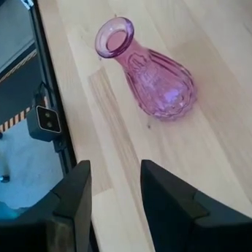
Determine whether the pink vase at pixel (145, 69) is within 0.31 meters of the end-effector fingertips. Yes or no?

yes

